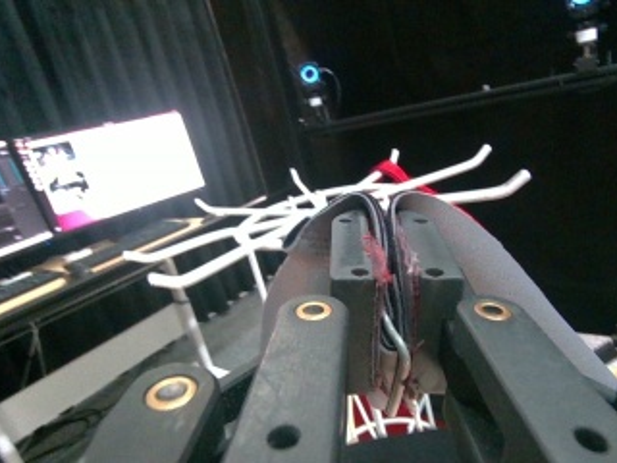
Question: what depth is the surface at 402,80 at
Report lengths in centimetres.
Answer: Approx. 135.9 centimetres.

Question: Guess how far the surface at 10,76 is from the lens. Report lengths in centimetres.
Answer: Approx. 184.2 centimetres.

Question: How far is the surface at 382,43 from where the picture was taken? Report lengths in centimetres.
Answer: Approx. 135.8 centimetres.

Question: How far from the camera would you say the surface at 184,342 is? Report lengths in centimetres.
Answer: Approx. 235.2 centimetres.

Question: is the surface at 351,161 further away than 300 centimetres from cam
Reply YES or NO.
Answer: NO.

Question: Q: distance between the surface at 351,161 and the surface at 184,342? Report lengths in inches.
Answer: Approx. 56.1 inches.

